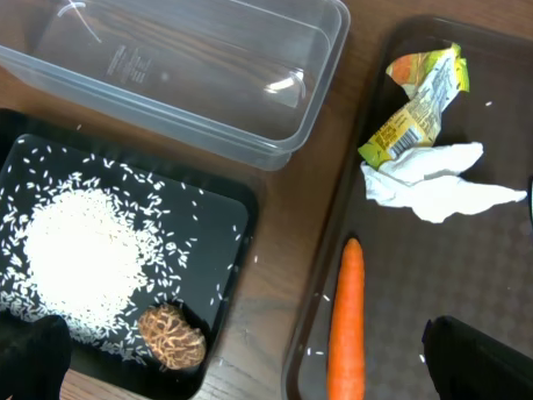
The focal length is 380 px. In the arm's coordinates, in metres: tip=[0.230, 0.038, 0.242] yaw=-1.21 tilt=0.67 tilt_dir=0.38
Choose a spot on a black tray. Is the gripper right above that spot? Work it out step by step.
Black tray: at (171, 387)
Spot straight below the gripper: (252, 298)
Offset right in the image ≈ -0.069 m
Offset up in the image ≈ -0.075 m
Image right, in the arm's axes = (cos(yaw), sin(yaw)) = (cos(-1.21), sin(-1.21)) = (0.353, -0.936)
Image up, in the arm's axes = (-sin(yaw), cos(yaw)) = (0.936, 0.353)
Move = offset right × image right + offset up × image up = -0.069 × (0.353, -0.936) + (-0.075) × (0.936, 0.353) = (-0.095, 0.038) m
Goal = tip + move = (0.230, 0.038) + (-0.095, 0.038) = (0.135, 0.076) m
Length of the move = √((-0.095)² + 0.038²) = 0.102 m
Lined up (within 0.02 m)? 0.102 ≥ 0.02, so no
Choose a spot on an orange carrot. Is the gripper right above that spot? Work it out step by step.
Orange carrot: at (346, 366)
Spot straight below the gripper: (252, 298)
Offset right in the image ≈ 0.076 m
Offset up in the image ≈ -0.052 m
Image right, in the arm's axes = (cos(yaw), sin(yaw)) = (cos(-1.21), sin(-1.21)) = (0.353, -0.936)
Image up, in the arm's axes = (-sin(yaw), cos(yaw)) = (0.936, 0.353)
Move = offset right × image right + offset up × image up = 0.076 × (0.353, -0.936) + (-0.052) × (0.936, 0.353) = (-0.022, -0.089) m
Goal = tip + move = (0.230, 0.038) + (-0.022, -0.089) = (0.208, -0.051) m
Length of the move = √((-0.022)² + (-0.089)²) = 0.092 m
Lined up (within 0.02 m)? 0.092 ≥ 0.02, so no
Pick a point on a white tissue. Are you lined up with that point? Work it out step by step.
White tissue: at (416, 183)
Spot straight below the gripper: (252, 298)
Offset right in the image ≈ 0.142 m
Offset up in the image ≈ 0.099 m
Image right, in the arm's axes = (cos(yaw), sin(yaw)) = (cos(-1.21), sin(-1.21)) = (0.353, -0.936)
Image up, in the arm's axes = (-sin(yaw), cos(yaw)) = (0.936, 0.353)
Move = offset right × image right + offset up × image up = 0.142 × (0.353, -0.936) + 0.099 × (0.936, 0.353) = (0.143, -0.098) m
Goal = tip + move = (0.230, 0.038) + (0.143, -0.098) = (0.373, -0.060) m
Length of the move = √(0.143² + (-0.098)²) = 0.173 m
Lined up (within 0.02 m)? 0.173 ≥ 0.02, so no
